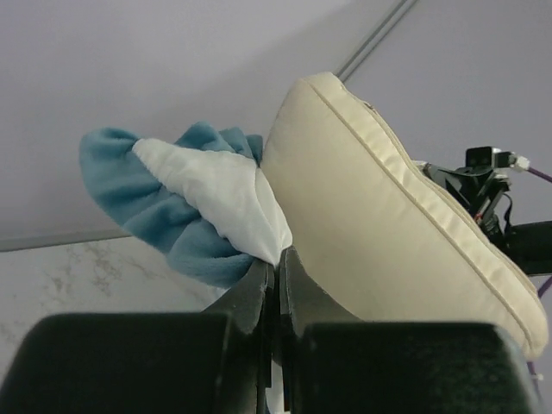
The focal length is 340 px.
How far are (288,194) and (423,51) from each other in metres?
0.726

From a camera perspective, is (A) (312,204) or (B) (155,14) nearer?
(A) (312,204)

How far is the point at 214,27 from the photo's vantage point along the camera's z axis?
0.526m

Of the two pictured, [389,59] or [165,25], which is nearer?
[165,25]

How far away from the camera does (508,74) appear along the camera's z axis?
0.652 meters

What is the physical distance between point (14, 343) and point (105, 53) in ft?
1.570

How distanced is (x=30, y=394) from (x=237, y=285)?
6.8 cm

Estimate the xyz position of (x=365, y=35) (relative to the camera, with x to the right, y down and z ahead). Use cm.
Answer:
(19.3, -39.4, 76.7)

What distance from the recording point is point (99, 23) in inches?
16.74

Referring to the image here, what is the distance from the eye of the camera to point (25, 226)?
635mm

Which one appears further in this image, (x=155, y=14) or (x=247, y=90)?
(x=247, y=90)

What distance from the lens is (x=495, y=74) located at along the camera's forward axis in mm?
663

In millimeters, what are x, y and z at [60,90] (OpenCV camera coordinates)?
(-307, -164, 466)

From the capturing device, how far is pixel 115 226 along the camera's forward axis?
2.637 feet

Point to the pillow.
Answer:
(388, 233)

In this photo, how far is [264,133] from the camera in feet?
2.788

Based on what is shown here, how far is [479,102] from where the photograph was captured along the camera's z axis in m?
0.681

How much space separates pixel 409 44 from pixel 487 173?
0.447m
